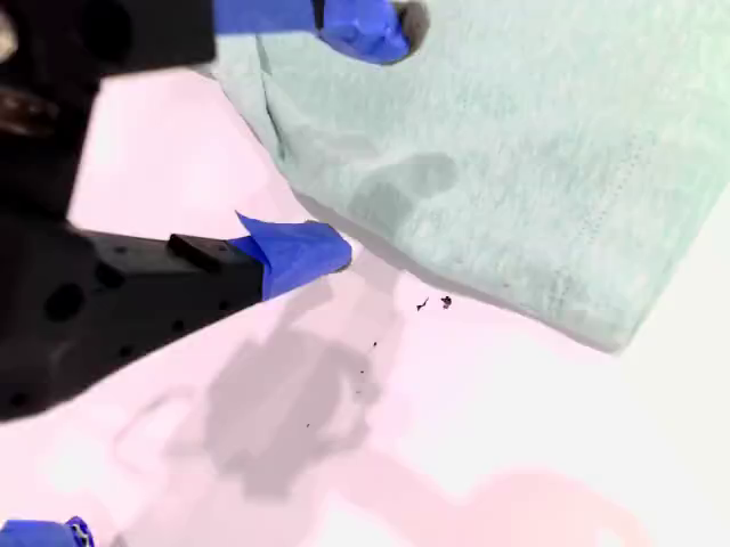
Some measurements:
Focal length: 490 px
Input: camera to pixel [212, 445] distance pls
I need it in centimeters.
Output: 13.1 centimeters
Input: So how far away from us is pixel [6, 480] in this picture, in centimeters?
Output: 15.5 centimeters
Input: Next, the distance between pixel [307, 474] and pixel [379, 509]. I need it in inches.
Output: 0.8 inches
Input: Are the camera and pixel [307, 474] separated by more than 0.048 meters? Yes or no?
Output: yes
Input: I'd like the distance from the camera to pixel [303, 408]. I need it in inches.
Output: 4.9 inches
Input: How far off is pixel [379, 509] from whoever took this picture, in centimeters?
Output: 11.0 centimeters
